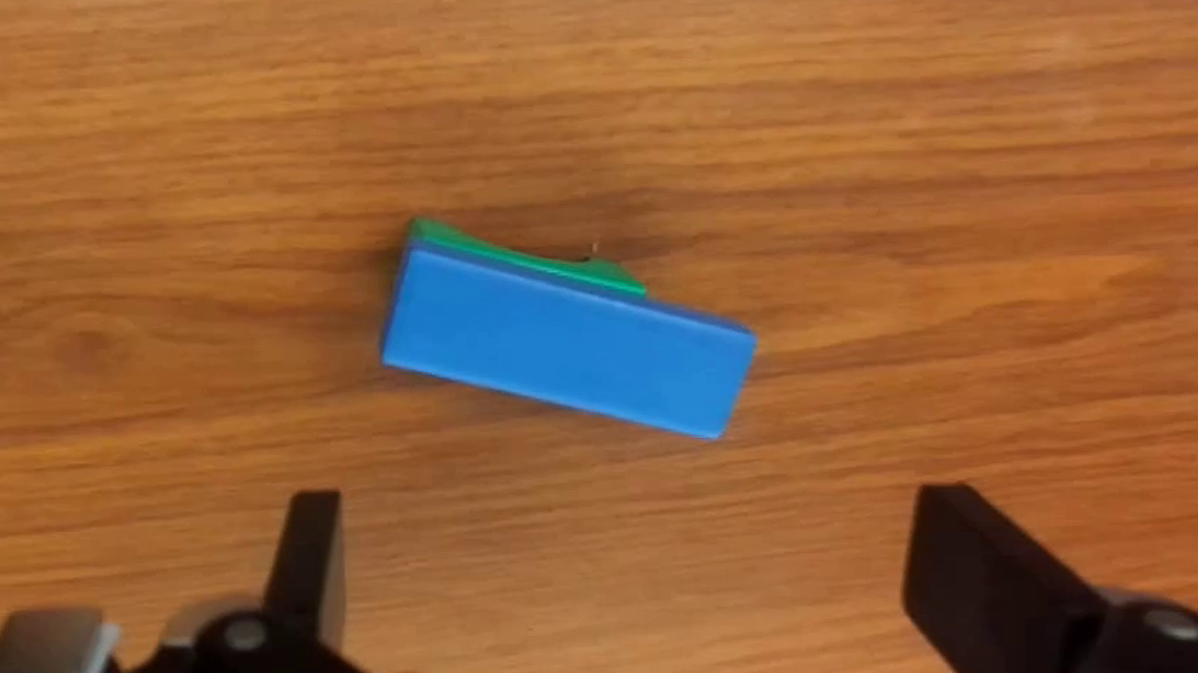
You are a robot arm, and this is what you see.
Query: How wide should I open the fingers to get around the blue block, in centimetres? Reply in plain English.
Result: The blue block measures 2.9 cm across.
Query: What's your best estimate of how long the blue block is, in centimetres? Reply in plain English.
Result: Along its longest axis, the blue block measures 8.7 cm.
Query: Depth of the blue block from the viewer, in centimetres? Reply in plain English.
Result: The scene depth at the blue block is 24.8 cm.
